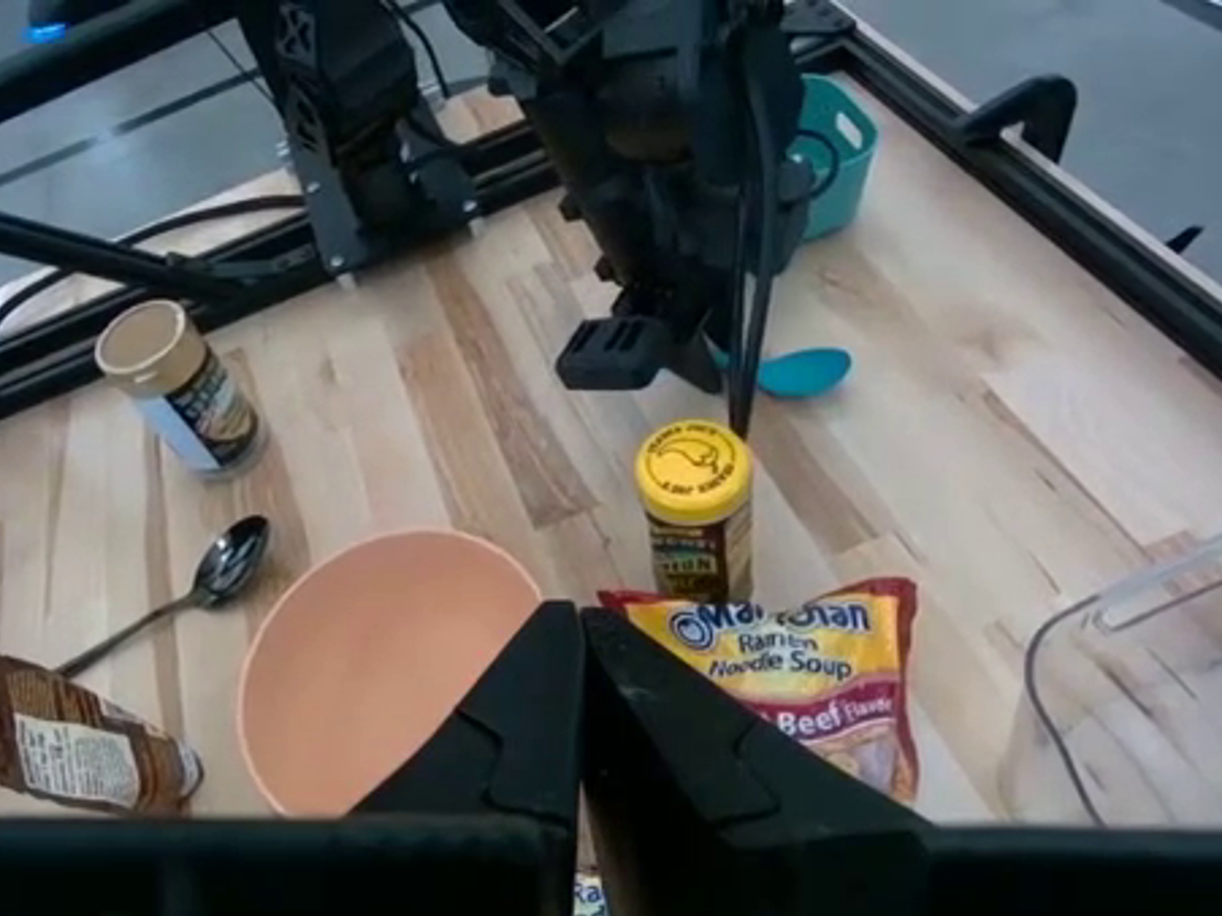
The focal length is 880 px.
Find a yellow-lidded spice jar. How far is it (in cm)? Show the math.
Position in the image: (694, 459)
Opposite edges: (646, 510), (749, 510)
Size in the image = 749 − 646 = 103 px
Real size ≈ 4.4 cm
Depth = focal length × real size ÷ size in the image = 880 × 4.4 ÷ 103 = 37.6 cm
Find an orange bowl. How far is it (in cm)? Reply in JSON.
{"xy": [386, 632], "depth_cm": 45.5}
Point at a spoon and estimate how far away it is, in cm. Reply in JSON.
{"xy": [231, 559], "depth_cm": 51.8}
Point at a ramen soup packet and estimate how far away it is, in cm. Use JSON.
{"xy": [808, 662], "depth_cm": 36.1}
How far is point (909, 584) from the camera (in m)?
0.39
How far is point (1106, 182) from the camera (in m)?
1.69
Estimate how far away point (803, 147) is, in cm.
60.1
